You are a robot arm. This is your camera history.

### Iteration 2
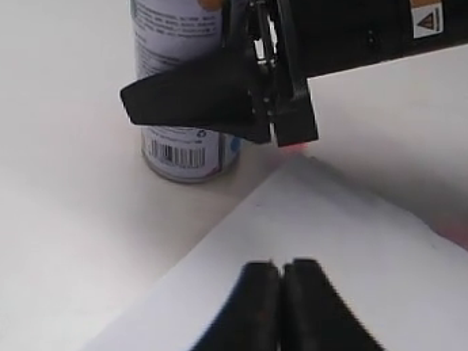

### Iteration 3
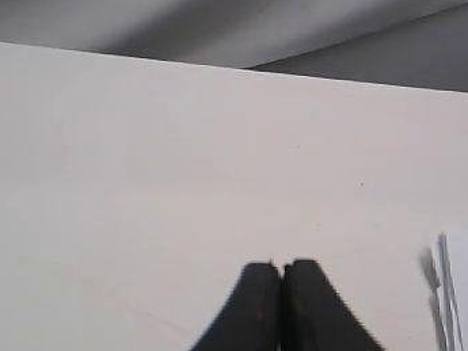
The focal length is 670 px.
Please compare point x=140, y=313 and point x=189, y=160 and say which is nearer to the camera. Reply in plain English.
That's point x=140, y=313.
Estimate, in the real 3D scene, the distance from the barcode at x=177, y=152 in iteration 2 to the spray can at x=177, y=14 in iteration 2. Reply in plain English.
approx 94 mm
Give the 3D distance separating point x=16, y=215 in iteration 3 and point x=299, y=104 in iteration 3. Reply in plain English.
291 mm
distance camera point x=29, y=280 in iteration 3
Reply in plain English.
I'd say 409 mm.
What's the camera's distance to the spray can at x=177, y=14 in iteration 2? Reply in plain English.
I'd say 324 mm.
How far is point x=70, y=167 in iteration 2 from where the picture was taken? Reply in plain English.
Depth: 406 mm.
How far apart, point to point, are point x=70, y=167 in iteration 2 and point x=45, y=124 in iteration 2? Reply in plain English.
It comes to 43 mm.
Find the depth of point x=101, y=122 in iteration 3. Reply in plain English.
582 mm from the camera.
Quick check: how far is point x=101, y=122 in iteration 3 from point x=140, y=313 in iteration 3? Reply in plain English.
approx 235 mm
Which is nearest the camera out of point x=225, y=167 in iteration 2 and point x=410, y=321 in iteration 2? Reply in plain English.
point x=410, y=321 in iteration 2
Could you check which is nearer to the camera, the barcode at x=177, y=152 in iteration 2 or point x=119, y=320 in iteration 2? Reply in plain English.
Looks like point x=119, y=320 in iteration 2.
